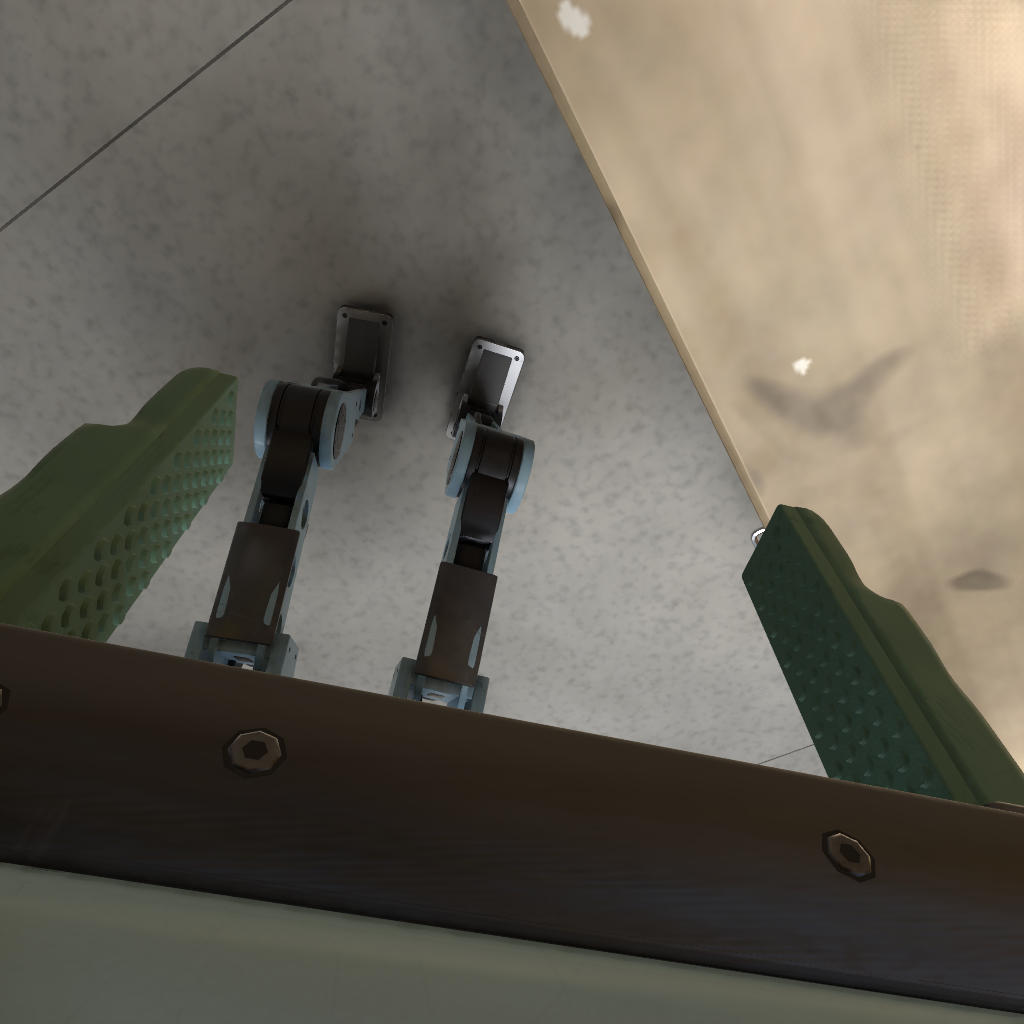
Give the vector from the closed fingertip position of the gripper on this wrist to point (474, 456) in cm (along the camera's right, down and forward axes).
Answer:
(-4.2, -5.8, 69.1)

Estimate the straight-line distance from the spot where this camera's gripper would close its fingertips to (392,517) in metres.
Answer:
1.320

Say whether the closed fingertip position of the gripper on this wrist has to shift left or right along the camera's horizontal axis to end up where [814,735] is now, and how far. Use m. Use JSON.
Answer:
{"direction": "right", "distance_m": 0.051}

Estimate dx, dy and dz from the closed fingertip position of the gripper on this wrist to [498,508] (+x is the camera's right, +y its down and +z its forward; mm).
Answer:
(-15, 2, 687)

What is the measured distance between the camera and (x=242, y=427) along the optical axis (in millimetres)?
1352

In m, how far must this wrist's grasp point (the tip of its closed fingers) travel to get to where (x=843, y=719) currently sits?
0.075

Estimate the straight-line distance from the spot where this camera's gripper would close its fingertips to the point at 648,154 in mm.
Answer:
229

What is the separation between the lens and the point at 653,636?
1605 millimetres

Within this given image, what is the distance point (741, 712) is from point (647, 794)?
1.797 m

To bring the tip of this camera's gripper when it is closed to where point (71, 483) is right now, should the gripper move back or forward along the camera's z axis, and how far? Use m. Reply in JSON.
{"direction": "back", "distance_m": 0.053}

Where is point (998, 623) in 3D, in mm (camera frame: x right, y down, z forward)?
(298, 68, 451)

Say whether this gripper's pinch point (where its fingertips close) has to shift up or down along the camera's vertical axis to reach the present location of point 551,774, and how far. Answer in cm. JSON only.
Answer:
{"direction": "down", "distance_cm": 2.8}

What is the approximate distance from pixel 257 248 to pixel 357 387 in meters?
0.278

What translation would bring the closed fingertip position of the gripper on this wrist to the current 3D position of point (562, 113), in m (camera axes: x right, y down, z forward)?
(0.022, -0.163, 0.160)

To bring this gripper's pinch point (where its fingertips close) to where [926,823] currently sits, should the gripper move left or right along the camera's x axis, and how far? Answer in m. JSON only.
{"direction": "right", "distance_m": 0.039}

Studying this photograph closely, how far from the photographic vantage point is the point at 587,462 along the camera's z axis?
1384 millimetres

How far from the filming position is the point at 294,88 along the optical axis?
1.070 m

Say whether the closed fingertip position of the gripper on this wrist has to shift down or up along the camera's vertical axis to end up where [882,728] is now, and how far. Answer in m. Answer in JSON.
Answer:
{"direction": "down", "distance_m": 0.038}

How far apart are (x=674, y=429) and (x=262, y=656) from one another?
2.870ft

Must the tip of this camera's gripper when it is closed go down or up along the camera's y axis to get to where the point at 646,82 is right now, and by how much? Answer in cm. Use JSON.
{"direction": "up", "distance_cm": 17.1}
